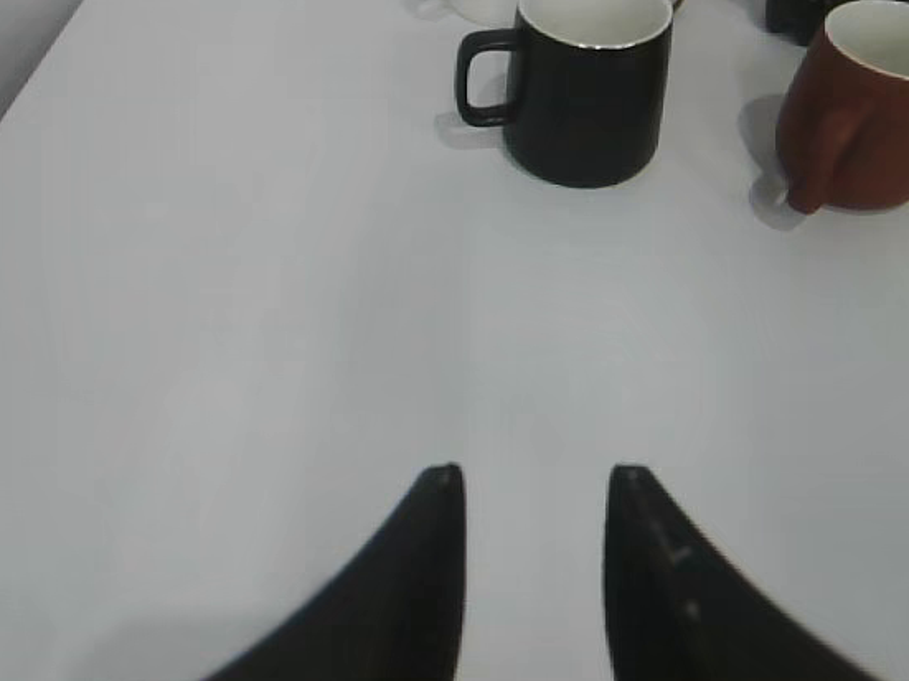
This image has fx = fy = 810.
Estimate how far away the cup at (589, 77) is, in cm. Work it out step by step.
Real span ~ 10.8 cm
Edge pixels: (457, 60), (663, 87)
Span in pixels = sqrt((663 - 457)**2 + (87 - 60)**2) = 208 px
Distance = focal length * real span / span in pixels = 810 * 10.8 / 208 = 42.1 cm
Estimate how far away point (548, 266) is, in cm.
40.8
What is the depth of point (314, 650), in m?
0.072
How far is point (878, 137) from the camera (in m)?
0.408
